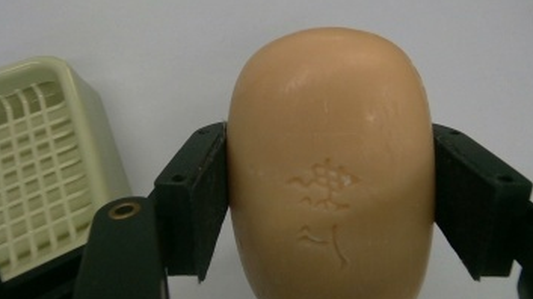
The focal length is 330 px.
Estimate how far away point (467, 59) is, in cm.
23.7
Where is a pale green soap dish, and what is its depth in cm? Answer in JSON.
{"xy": [49, 175], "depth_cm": 17.1}
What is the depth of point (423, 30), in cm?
24.8
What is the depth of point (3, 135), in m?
0.18
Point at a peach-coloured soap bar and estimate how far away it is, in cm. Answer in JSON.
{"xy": [331, 153], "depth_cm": 7.6}
